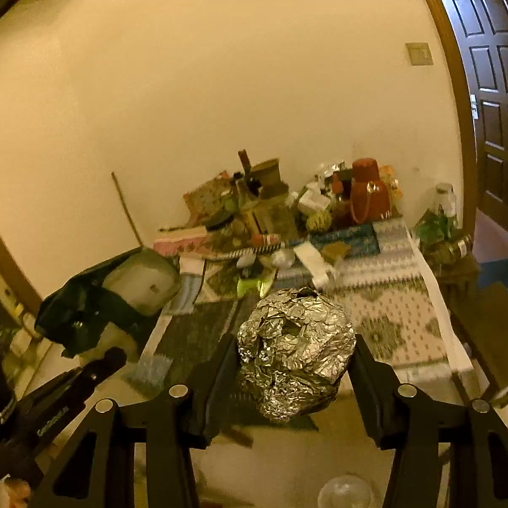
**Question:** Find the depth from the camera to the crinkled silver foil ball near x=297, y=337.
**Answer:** Roughly 10.5 cm.

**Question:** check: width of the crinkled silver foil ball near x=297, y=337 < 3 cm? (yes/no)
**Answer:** No.

